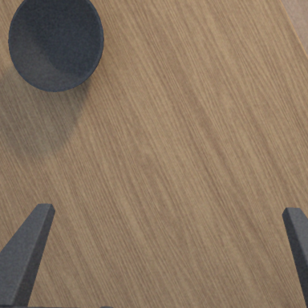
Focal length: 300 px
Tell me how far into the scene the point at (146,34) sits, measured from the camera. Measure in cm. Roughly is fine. about 35cm
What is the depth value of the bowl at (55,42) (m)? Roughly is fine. about 0.37m
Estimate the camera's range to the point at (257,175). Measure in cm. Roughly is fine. about 34cm
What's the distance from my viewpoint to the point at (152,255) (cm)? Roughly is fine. about 37cm
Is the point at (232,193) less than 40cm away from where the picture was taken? yes
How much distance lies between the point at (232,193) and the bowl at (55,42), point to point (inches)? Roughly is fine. about 11in
